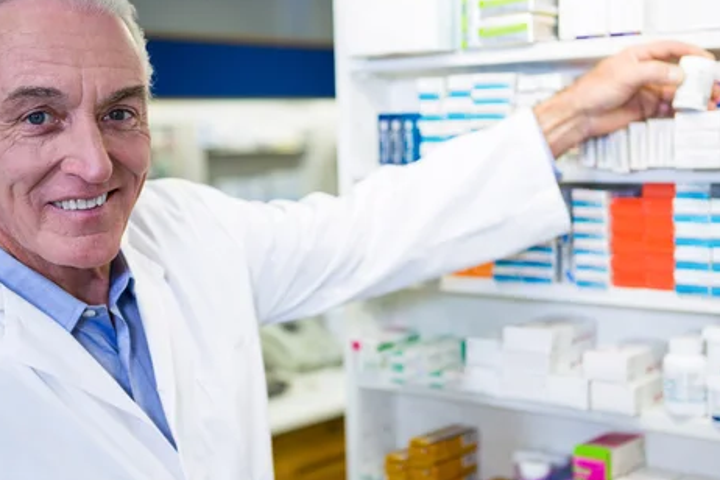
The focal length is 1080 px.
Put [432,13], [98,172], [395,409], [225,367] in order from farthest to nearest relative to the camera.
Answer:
[395,409] → [432,13] → [225,367] → [98,172]

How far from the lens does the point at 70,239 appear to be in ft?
5.99

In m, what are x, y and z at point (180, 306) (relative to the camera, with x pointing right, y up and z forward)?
(-0.37, -0.14, 2.19)

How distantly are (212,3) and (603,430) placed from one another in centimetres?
321

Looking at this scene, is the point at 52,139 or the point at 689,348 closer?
the point at 52,139

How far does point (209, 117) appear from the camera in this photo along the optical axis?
17.0ft

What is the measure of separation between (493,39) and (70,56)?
1.10 metres

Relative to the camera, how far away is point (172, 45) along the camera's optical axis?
460cm

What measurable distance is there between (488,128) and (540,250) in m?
0.33

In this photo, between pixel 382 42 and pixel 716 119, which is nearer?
pixel 716 119

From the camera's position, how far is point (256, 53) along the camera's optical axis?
506 cm

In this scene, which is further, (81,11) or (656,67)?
(656,67)

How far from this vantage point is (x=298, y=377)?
532cm

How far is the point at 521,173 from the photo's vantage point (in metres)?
2.38

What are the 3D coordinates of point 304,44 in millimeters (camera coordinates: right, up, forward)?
(-277, 979, 5387)

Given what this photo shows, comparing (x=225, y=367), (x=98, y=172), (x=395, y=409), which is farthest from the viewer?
(x=395, y=409)

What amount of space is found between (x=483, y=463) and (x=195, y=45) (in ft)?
8.20

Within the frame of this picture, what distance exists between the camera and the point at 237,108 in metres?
5.32

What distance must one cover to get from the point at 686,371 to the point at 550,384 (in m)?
0.32

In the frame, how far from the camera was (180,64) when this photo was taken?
4647 mm

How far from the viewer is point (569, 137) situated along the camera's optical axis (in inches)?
95.3

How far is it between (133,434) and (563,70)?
1.41m

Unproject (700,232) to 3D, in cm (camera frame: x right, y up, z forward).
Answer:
(73, 1, 232)
